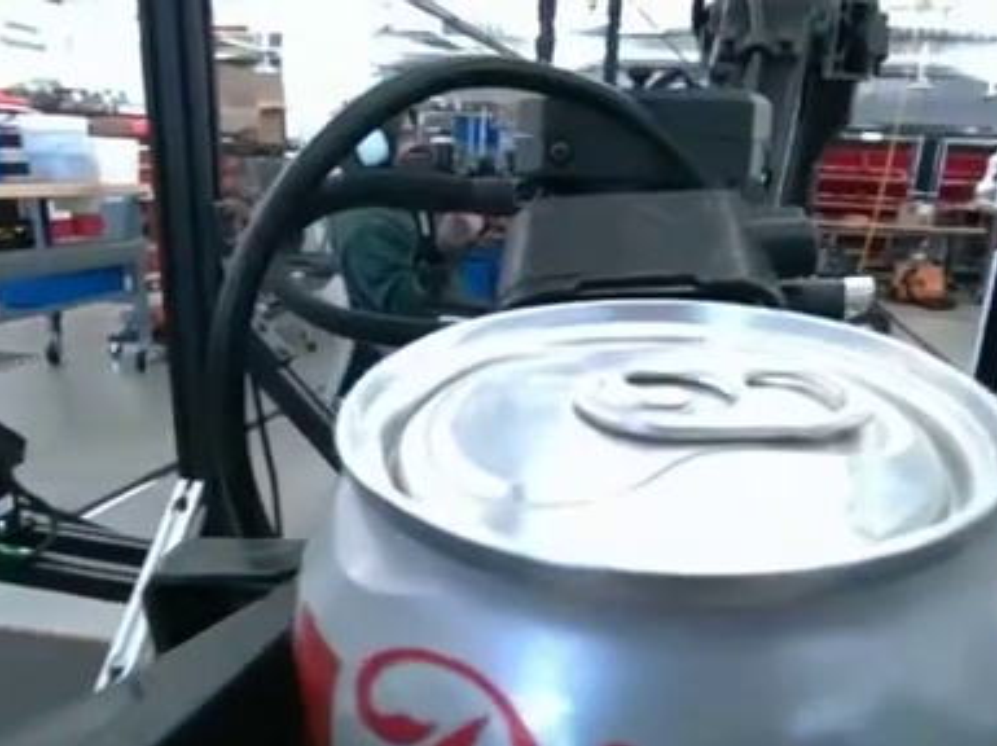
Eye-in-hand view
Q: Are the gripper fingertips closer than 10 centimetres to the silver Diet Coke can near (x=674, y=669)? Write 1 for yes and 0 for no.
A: 1
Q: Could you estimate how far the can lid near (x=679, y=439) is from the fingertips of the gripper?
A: Approximately 4.2 centimetres.
